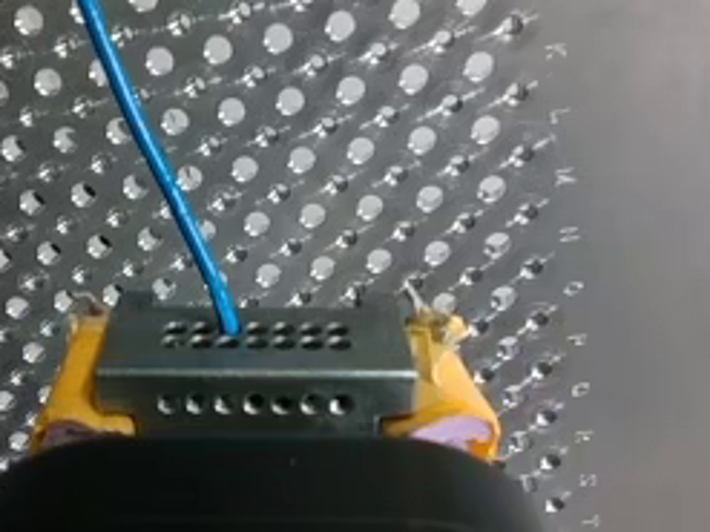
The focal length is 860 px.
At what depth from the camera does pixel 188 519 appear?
76 mm

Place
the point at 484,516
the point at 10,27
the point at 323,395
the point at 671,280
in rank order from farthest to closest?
the point at 671,280
the point at 10,27
the point at 323,395
the point at 484,516

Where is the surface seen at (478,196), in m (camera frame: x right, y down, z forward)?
(0.041, -0.023, 0.297)

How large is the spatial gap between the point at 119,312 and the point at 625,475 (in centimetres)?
26.2

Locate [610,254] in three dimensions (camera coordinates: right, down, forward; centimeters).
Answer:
(8.5, -0.4, 30.3)

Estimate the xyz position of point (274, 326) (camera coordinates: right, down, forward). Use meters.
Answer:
(-0.012, 0.009, 0.125)

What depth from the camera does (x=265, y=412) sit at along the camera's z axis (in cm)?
11.8

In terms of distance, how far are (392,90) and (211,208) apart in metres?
0.075

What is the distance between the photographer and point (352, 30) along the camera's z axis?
0.277 metres

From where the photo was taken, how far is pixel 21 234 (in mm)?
313

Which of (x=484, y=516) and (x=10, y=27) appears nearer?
(x=484, y=516)

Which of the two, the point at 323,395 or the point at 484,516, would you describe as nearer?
the point at 484,516

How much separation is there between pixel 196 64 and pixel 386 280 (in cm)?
10.0

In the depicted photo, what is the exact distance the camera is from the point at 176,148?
295 mm

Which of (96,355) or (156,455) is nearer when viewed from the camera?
(156,455)

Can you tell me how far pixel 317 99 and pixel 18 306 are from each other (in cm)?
14.3

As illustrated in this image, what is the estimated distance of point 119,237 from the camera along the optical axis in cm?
30.8

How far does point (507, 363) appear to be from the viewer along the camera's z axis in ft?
1.054

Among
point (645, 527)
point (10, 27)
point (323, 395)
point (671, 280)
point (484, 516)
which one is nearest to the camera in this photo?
point (484, 516)

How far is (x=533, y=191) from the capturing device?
29.5 centimetres

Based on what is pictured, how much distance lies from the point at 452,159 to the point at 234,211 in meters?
0.077

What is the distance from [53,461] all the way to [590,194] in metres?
0.242

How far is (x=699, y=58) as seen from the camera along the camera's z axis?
0.277 metres
